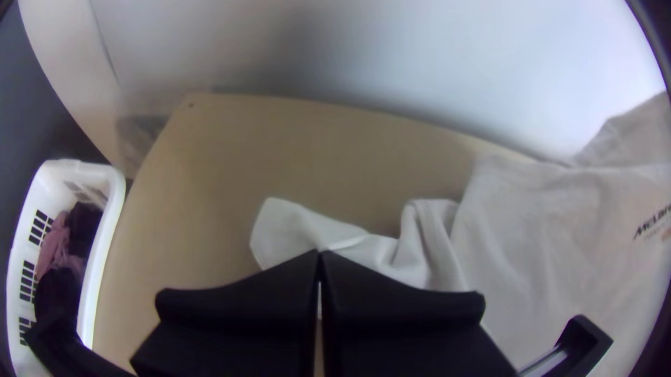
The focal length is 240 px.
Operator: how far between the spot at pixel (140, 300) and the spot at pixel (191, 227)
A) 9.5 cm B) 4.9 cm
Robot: A
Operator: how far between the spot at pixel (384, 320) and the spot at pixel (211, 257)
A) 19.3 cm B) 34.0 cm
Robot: A
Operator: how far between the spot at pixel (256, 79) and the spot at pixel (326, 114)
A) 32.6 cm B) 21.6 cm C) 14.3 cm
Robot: B
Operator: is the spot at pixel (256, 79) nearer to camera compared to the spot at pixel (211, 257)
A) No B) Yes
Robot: A
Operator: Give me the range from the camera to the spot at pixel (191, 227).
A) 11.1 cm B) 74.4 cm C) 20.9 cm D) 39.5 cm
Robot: C
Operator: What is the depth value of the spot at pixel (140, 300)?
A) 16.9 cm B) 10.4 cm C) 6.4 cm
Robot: A
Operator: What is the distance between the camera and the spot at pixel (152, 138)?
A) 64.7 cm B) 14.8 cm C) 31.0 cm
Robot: A
